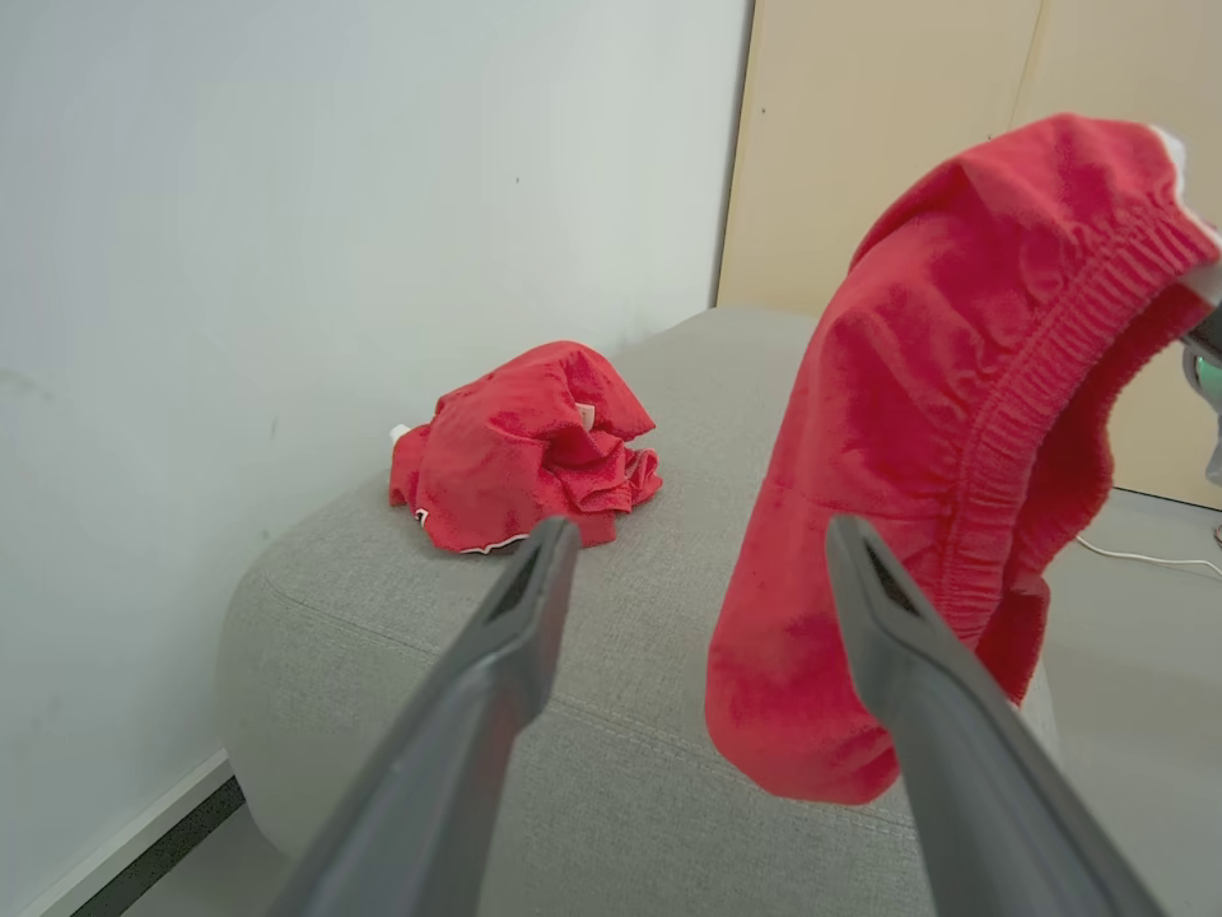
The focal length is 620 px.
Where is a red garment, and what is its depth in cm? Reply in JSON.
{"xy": [1016, 294], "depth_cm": 15.0}
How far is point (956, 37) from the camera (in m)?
1.200
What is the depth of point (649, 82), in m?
1.025
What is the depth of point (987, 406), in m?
0.154
